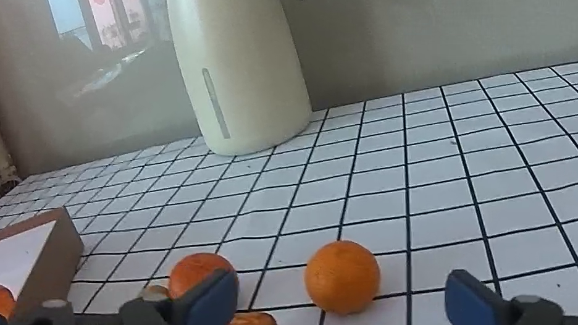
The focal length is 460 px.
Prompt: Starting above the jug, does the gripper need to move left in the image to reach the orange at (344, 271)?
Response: No.

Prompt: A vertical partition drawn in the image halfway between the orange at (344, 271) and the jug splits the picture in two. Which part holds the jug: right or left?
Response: Left.

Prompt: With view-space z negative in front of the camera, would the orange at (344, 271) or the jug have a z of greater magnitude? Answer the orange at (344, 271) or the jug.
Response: The jug.

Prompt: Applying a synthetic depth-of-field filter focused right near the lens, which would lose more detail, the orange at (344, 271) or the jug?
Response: The jug.

